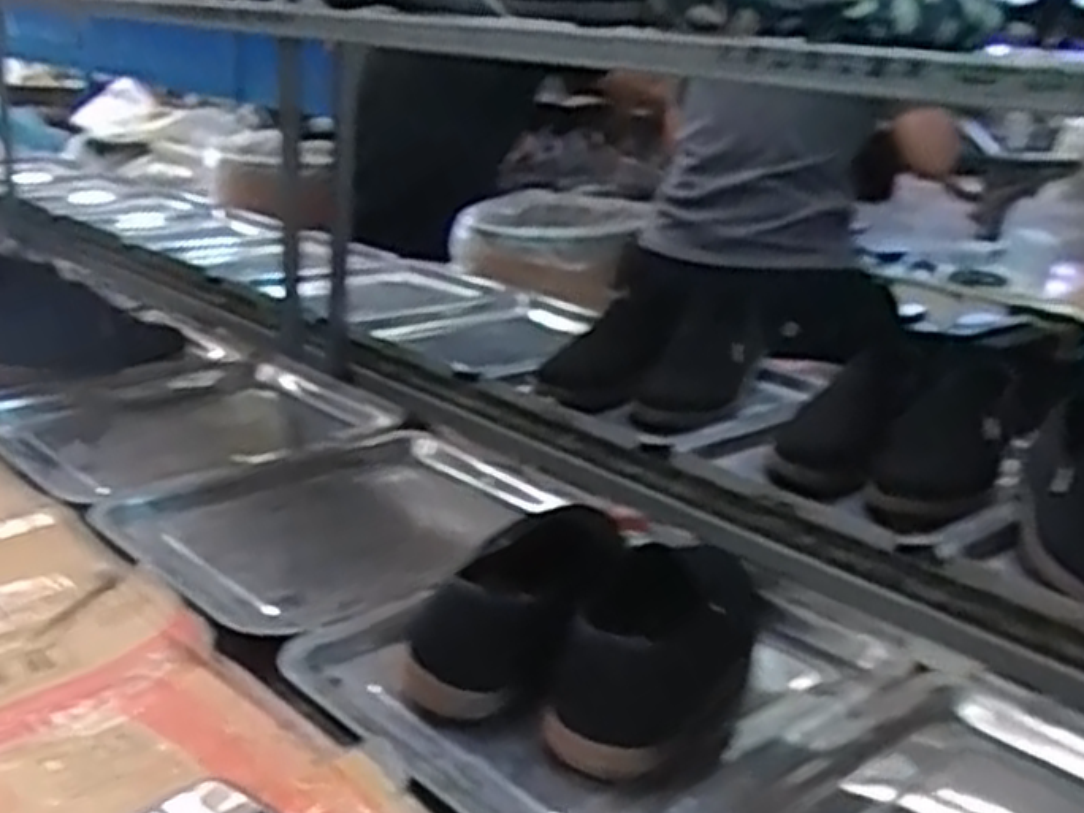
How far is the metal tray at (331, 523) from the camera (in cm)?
98.1
